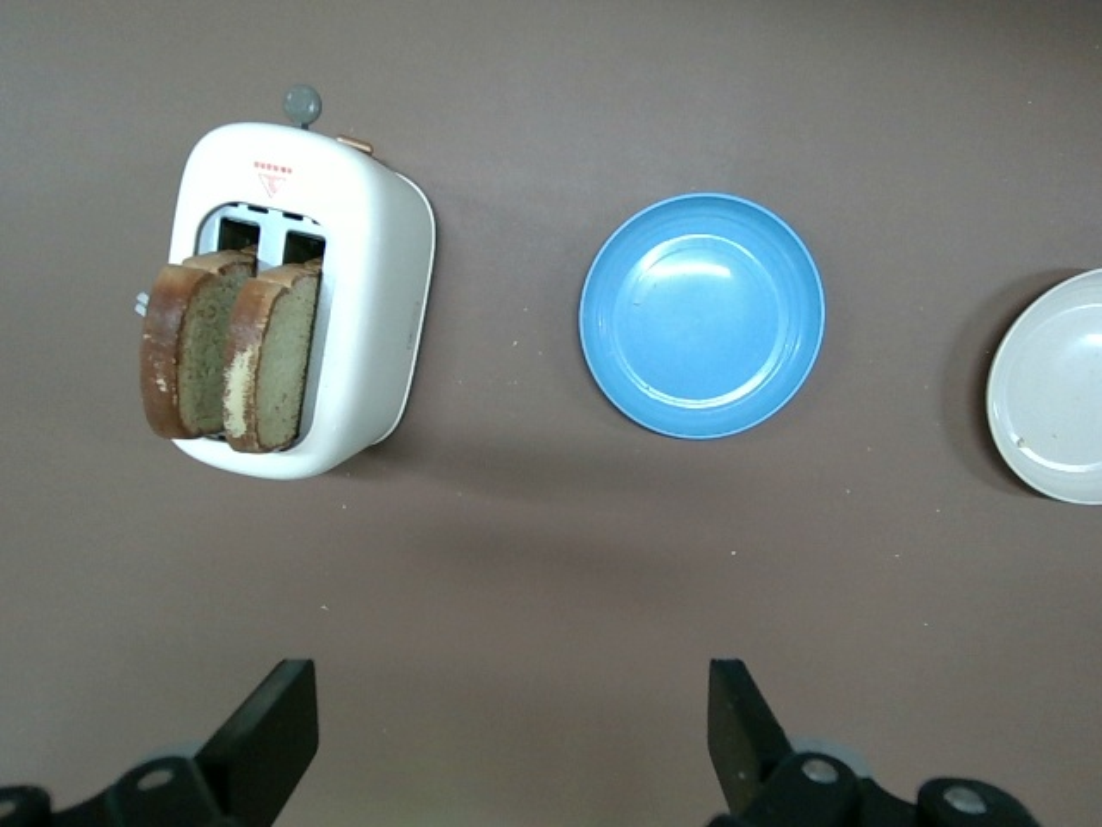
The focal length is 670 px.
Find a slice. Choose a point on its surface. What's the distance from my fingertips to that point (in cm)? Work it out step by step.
Where the fingertips would meet: at (515, 673), depth ≈ 16.4 cm
Slice: at (278, 302), depth ≈ 35.7 cm
Forward = object depth - fingertip depth = 35.7 - 16.4 = 19.3 cm
Right of the fingertips ≈ -13.9 cm
Down from the fingertips ≈ -12.6 cm
Total distance = √(forward² + right² + down²) = √(19.3² + (-13.9)² + (-12.6)²) = 26.9 cm
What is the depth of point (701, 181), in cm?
54.7
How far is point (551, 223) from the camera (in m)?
0.556
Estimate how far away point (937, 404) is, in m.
0.575
